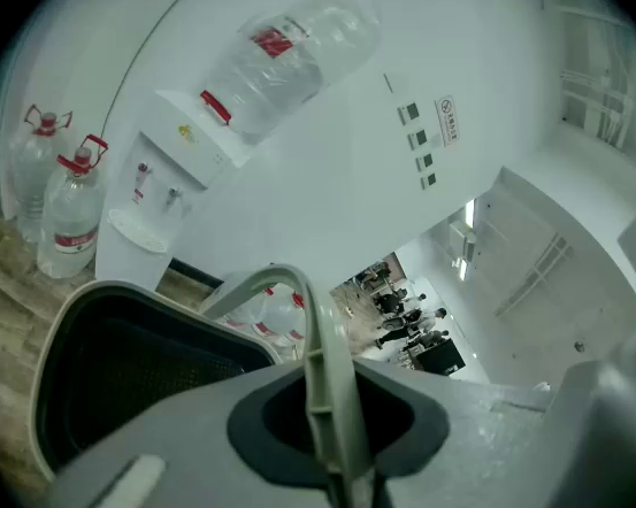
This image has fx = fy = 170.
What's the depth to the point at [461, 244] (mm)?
It's roughly 2952mm from the lens.
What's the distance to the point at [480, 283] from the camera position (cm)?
That's 359.7cm.
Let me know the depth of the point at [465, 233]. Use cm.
Looks like 274.7cm.
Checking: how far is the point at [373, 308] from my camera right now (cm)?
I'd estimate 406.9cm.
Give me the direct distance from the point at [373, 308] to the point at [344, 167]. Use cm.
roughly 397.8cm
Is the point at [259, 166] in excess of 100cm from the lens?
no
